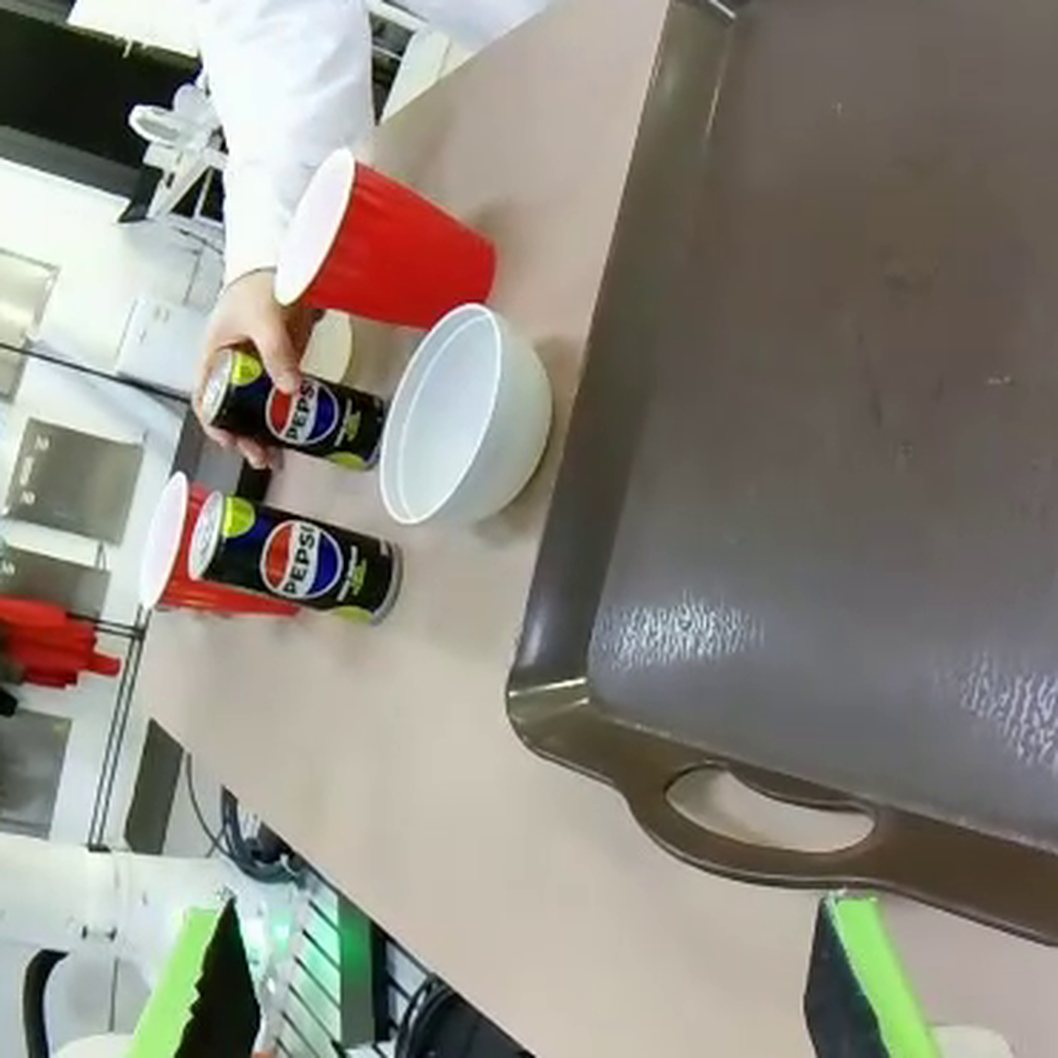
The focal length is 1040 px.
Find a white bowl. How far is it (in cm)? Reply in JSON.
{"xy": [458, 393], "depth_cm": 53.5}
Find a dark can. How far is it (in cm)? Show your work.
Pixel: (250, 547)
Endpoints: (196, 532), (395, 585)
Size in pixels = sqrt((395 - 196)^2 + (585 - 532)^2) = 206 px
Actual size ≈ 12.0 cm
Depth = focal length * actual size / size in pixels = 1040 * 12.0 / 206 = 60.6 cm
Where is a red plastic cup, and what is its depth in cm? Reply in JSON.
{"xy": [370, 250], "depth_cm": 54.5}
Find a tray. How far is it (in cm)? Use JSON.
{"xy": [890, 556], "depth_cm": 31.0}
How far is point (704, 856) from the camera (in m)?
0.308
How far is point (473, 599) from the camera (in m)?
0.529
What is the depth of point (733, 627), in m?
0.364
